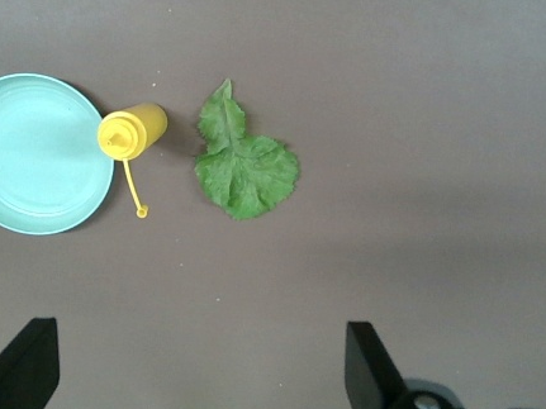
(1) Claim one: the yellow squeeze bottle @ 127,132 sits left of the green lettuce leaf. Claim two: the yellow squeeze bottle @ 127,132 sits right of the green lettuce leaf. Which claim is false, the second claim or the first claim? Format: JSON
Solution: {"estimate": "the second claim"}
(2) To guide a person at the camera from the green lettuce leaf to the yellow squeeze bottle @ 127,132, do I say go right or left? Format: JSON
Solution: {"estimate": "left"}
